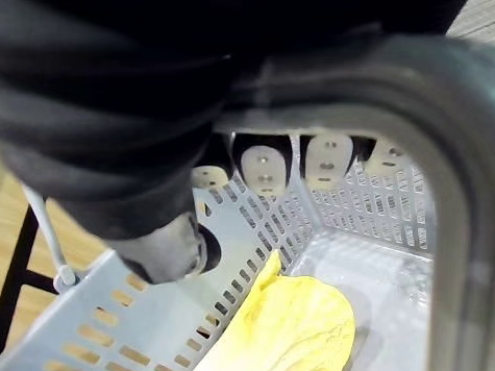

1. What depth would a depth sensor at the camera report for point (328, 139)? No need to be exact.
84 millimeters.
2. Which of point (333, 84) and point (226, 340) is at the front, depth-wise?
Point (333, 84) is nearer.
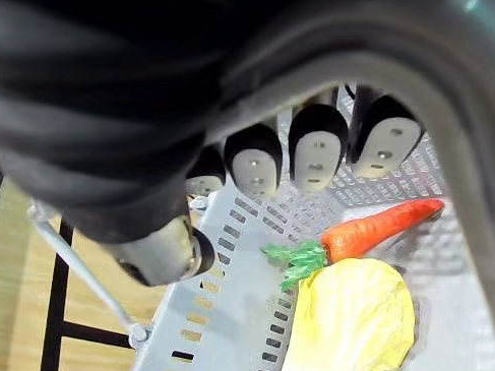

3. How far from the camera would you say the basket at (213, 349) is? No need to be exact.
Looks like 244 millimeters.
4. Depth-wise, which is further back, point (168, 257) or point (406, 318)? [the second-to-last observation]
It would be point (406, 318).
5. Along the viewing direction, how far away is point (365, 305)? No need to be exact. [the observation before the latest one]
Depth: 300 millimeters.
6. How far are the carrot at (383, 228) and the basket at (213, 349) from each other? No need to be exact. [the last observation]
Somewhere around 193 millimeters.
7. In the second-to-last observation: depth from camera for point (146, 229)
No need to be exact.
Its depth is about 79 millimeters.
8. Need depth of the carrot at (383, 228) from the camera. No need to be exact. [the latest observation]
Approximately 299 millimeters.
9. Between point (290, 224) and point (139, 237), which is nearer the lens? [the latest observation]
Point (139, 237), I think.
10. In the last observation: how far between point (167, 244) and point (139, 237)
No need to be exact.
Best guess: 9 millimeters.
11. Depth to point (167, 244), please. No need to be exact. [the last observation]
Roughly 78 millimeters.
